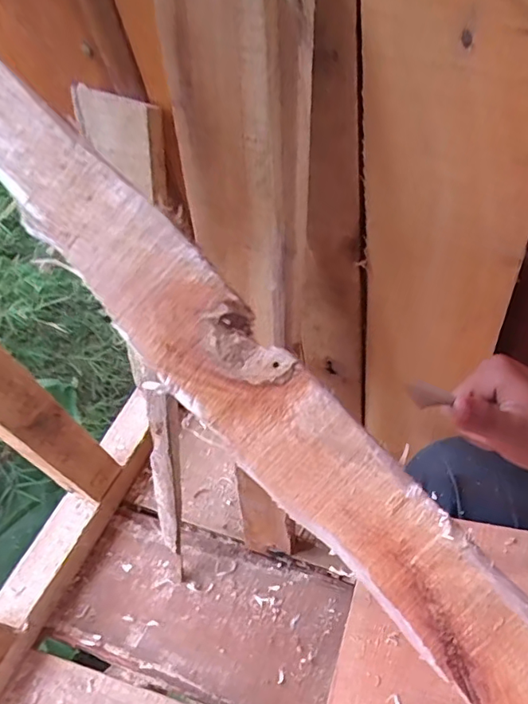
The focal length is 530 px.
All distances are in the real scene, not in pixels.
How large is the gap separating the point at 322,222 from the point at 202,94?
12.2 centimetres

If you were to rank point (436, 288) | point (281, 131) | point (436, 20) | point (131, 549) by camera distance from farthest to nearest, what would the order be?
1. point (131, 549)
2. point (436, 288)
3. point (281, 131)
4. point (436, 20)

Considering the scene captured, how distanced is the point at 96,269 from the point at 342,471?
0.449ft

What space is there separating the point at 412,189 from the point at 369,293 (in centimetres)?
11.0

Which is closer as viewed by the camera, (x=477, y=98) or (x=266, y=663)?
(x=477, y=98)

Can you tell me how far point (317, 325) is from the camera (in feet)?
1.669

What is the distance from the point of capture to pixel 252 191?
0.349 meters

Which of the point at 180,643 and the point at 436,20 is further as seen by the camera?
the point at 180,643

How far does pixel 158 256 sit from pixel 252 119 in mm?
119

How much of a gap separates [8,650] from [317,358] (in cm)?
43.3

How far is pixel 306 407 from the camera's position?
0.728 feet

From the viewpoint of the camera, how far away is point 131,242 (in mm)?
255

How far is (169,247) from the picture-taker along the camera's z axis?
24.9 centimetres

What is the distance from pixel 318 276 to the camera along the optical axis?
1.511ft

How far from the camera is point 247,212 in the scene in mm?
358

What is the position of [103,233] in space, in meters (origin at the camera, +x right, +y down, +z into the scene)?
(-0.062, -0.044, 0.260)

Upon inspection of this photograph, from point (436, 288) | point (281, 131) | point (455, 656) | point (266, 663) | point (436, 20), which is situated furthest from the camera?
point (266, 663)

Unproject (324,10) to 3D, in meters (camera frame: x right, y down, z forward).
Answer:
(0.038, -0.169, 0.317)

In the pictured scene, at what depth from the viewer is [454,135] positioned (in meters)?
0.324

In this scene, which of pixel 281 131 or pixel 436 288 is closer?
pixel 281 131

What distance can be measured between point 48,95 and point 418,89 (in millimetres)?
262

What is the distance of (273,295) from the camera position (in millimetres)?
386

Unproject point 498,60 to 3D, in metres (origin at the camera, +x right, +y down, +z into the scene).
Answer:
(0.123, -0.144, 0.287)
